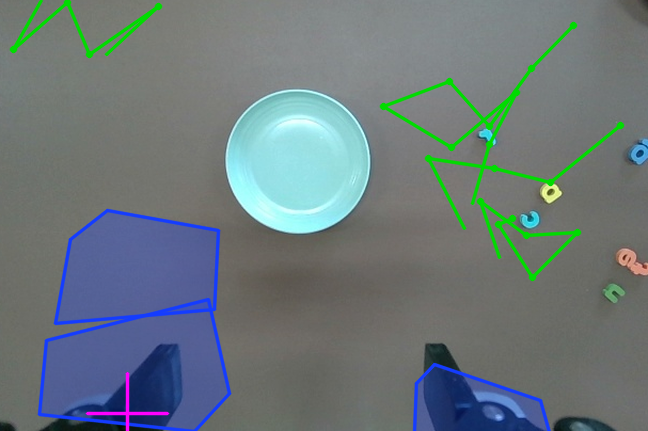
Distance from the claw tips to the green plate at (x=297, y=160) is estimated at 43.8 cm.
